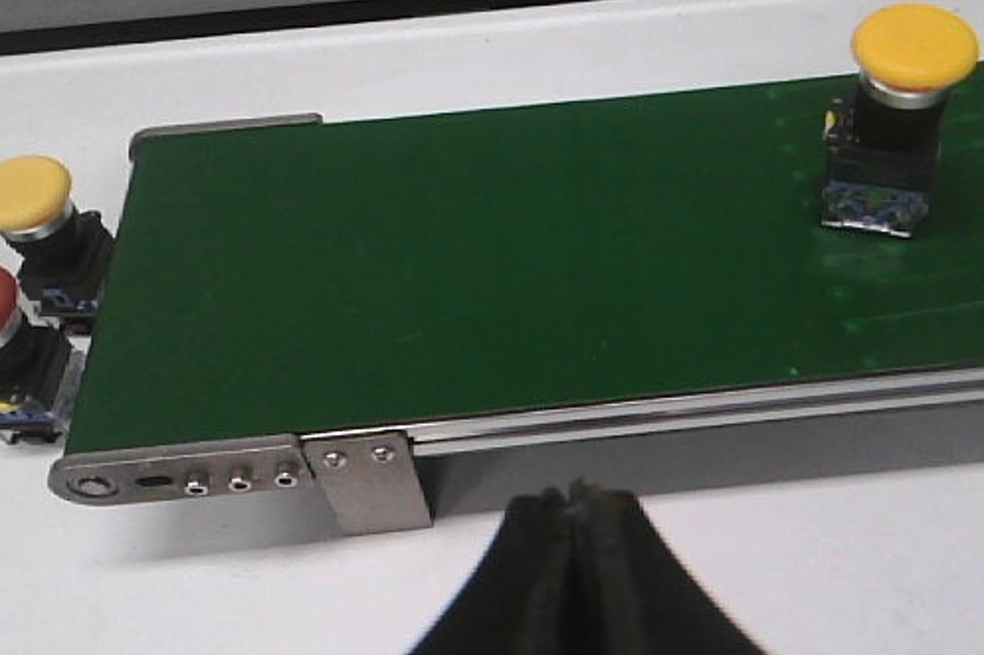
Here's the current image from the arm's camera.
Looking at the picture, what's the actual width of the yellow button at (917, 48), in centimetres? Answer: 3.8 cm
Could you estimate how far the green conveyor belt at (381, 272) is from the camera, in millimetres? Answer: 354 mm
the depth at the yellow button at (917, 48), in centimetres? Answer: 30.9 cm
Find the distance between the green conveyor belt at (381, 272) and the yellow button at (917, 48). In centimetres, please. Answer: 19.6 cm
